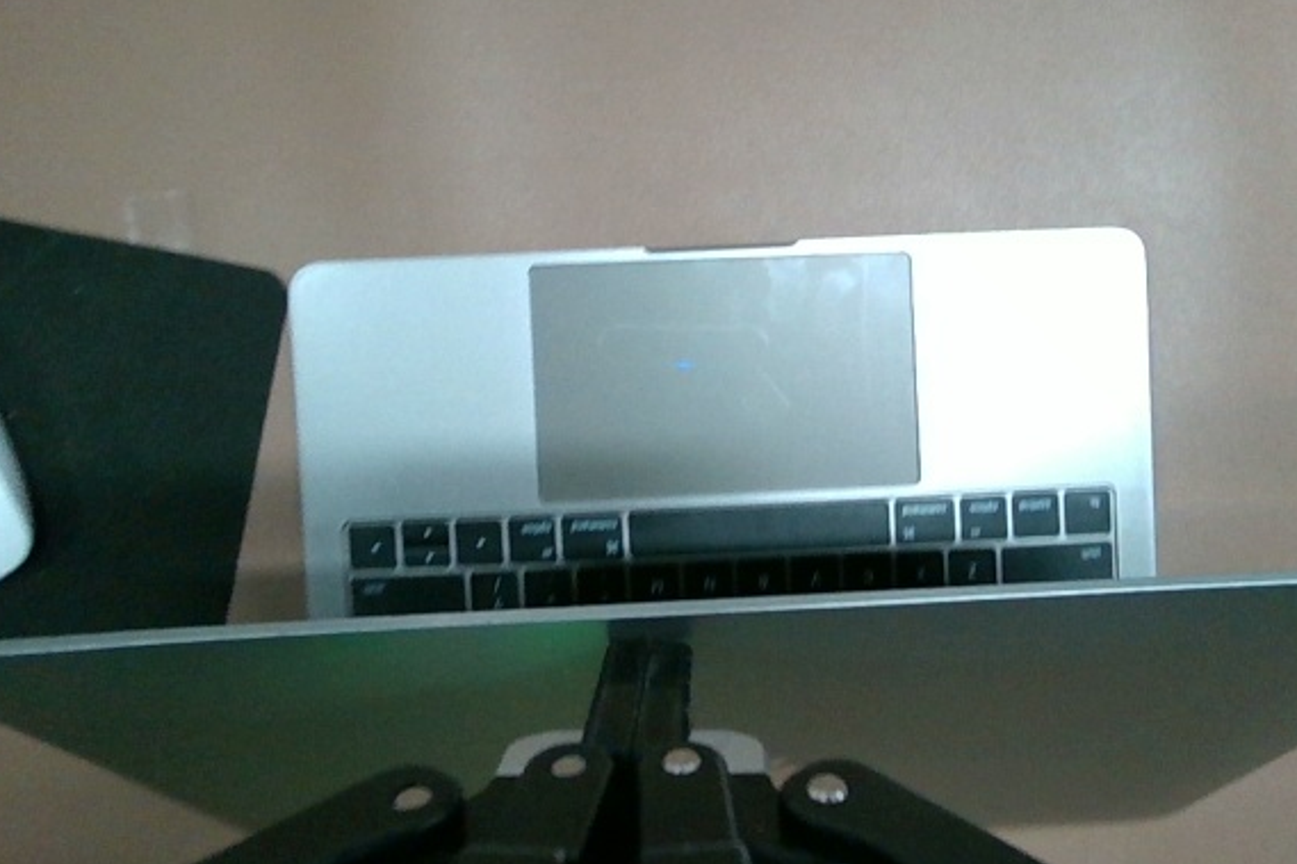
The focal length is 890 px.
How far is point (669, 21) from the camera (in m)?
0.318
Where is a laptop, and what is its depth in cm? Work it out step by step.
Location: (801, 420)
Endpoints: (300, 444), (1149, 406)
Span in the image = sqrt((1149 - 300)^2 + (444 - 406)^2) = 850 px
Actual span ≈ 30.4 cm
Depth = focal length * actual span / span in the image = 890 * 30.4 / 850 = 31.8 cm
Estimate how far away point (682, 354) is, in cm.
31.3
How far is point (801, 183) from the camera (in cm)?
31.8
